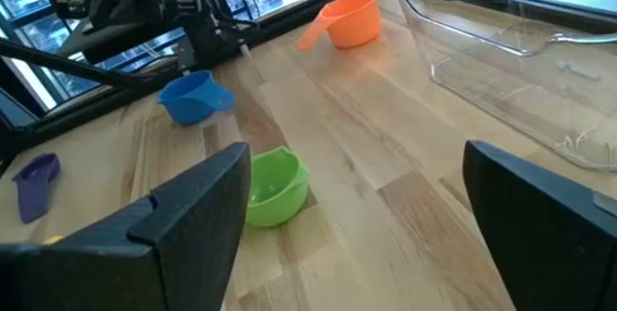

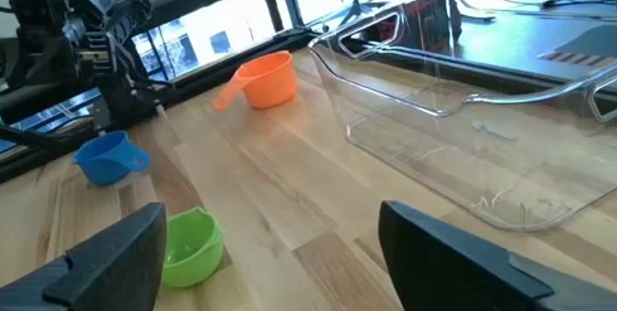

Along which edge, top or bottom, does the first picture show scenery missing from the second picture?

bottom

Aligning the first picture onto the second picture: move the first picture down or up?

down

